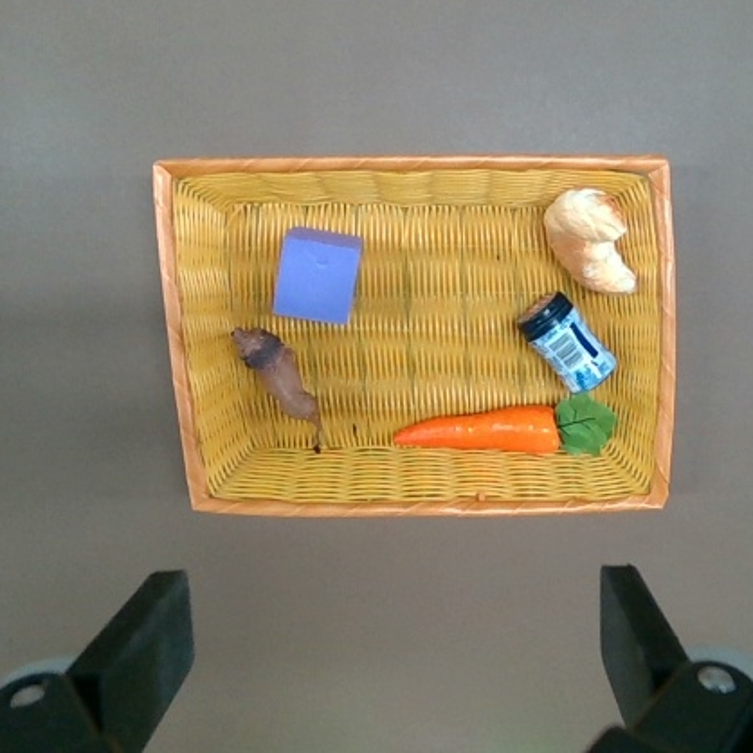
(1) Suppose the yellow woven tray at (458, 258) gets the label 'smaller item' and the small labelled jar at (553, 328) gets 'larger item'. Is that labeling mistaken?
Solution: yes
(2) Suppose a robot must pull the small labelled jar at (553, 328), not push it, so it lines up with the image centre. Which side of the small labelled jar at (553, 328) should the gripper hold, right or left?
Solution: left
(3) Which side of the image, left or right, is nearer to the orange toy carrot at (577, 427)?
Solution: right
